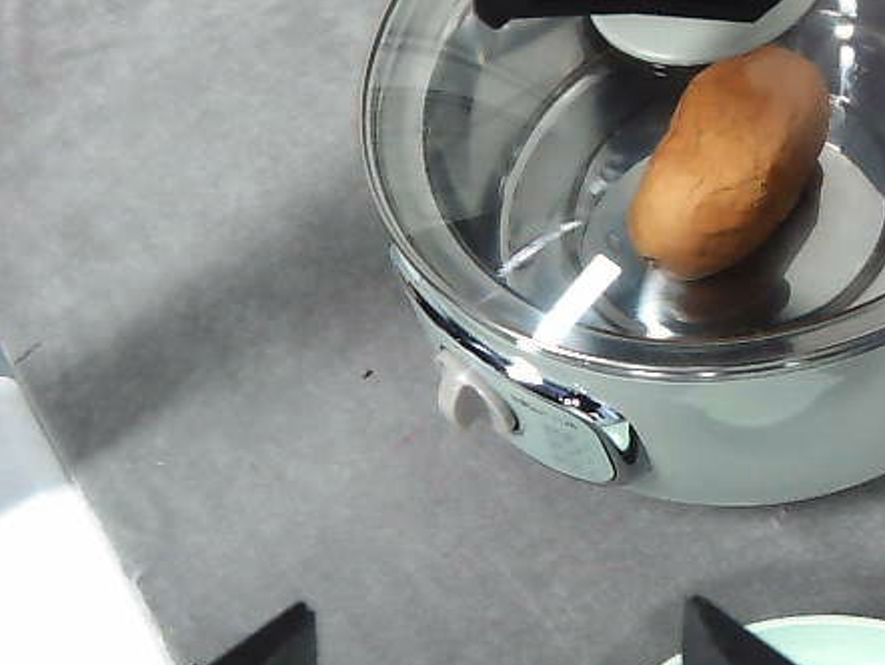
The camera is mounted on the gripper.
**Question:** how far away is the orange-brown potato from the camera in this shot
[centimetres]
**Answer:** 31.6 centimeters

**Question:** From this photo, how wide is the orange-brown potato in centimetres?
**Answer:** 5.5 centimeters

